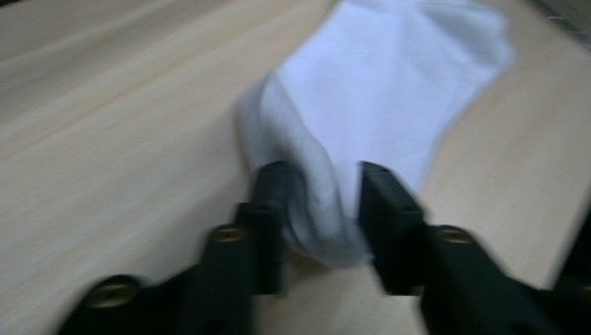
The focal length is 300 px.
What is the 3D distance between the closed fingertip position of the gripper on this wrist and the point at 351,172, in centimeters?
1.8

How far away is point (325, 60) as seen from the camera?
15.6 centimetres

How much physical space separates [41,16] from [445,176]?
0.206 m

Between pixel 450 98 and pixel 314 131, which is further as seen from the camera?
pixel 450 98

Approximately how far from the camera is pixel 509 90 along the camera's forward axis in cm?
18.3

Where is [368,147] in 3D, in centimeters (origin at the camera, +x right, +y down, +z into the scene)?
(3.3, -0.9, 13.5)

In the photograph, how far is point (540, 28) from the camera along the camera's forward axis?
21.3cm

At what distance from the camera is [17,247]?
0.103m

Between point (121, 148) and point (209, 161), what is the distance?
0.036 meters

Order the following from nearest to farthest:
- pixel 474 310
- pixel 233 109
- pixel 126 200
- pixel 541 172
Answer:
pixel 474 310
pixel 126 200
pixel 233 109
pixel 541 172

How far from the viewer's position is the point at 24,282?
10.0 centimetres

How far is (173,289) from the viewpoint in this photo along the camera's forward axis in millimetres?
62

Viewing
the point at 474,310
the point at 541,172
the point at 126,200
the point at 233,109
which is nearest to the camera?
the point at 474,310

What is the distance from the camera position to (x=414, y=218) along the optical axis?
72mm

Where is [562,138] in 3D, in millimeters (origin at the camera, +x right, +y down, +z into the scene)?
(156, -17, 175)

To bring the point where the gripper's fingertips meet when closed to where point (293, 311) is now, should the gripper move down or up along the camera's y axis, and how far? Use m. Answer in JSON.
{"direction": "down", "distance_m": 0.046}

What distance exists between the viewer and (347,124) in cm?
13.8

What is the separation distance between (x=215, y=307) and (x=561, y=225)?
0.179m

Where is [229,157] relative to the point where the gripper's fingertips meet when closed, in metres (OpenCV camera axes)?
(-0.038, -0.012, 0.018)

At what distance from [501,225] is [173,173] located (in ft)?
0.501

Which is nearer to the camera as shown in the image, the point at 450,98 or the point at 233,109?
the point at 233,109

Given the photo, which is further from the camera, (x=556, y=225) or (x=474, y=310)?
(x=556, y=225)

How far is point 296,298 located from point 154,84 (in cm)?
11.1

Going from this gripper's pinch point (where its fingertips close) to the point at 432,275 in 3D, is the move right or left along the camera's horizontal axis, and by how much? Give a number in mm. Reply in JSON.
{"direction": "right", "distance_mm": 20}

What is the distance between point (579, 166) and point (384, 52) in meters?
0.128

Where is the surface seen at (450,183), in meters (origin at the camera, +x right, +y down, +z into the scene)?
(0.076, 0.008, 0.148)

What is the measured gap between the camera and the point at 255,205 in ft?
0.247
